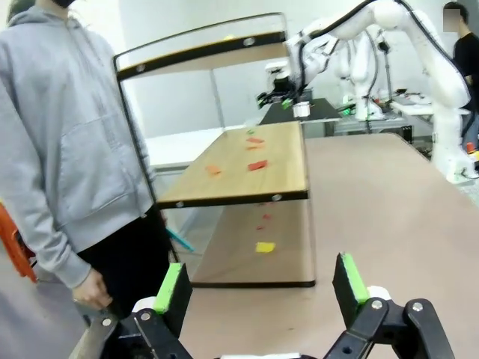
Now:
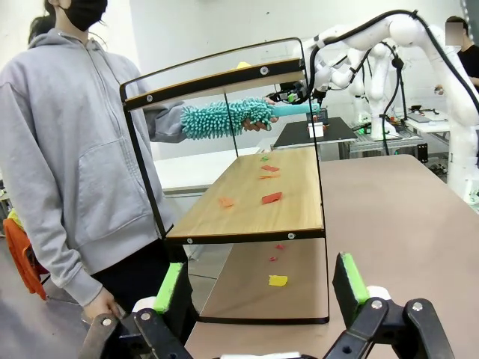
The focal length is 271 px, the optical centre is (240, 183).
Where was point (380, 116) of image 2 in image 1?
[364, 97]
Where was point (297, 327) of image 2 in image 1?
[284, 291]
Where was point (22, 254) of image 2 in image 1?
[11, 238]
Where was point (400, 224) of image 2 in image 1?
[382, 196]
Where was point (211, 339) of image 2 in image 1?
[201, 303]
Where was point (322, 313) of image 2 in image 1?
[308, 276]
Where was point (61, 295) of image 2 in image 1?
[51, 277]
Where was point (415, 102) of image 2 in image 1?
[401, 86]
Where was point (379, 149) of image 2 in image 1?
[363, 129]
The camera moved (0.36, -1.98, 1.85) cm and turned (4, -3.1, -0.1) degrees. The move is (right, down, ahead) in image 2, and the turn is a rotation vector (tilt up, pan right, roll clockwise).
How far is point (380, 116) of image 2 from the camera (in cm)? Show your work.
Match in image 1: (364, 97)
Lens distortion: too large to triangulate
Depth ≈ 172.8 cm
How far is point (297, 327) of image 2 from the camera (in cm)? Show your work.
Match in image 1: (284, 291)
Lens distortion: too large to triangulate
Depth ≈ 34.3 cm
